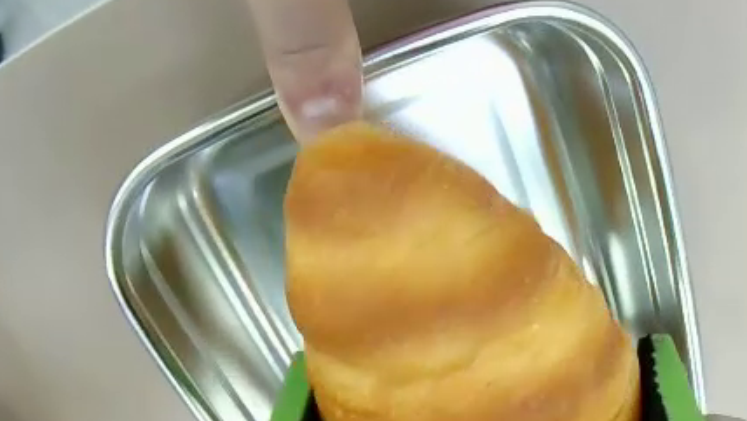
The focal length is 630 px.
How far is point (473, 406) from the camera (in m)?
0.101
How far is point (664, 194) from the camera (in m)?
0.147
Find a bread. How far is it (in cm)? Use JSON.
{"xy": [473, 369], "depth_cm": 10.0}
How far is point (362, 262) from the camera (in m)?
0.100
